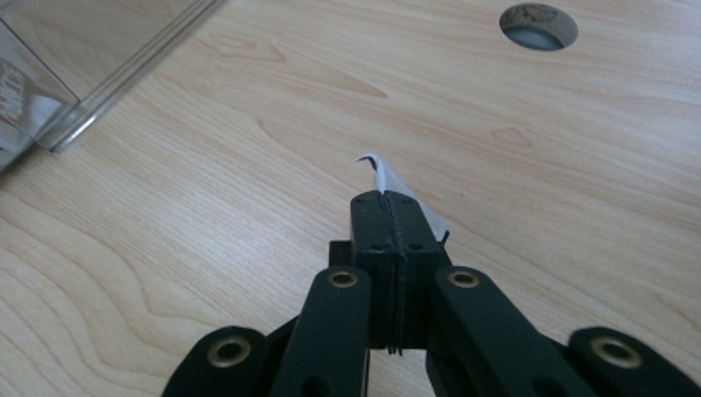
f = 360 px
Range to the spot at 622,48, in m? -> 0.223 m
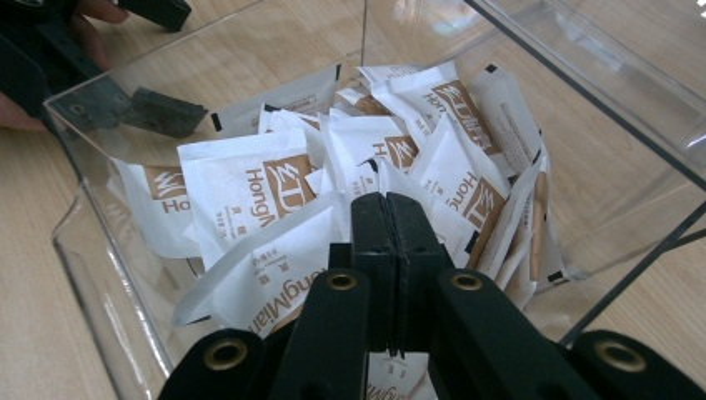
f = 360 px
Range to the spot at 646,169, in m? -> 0.222 m
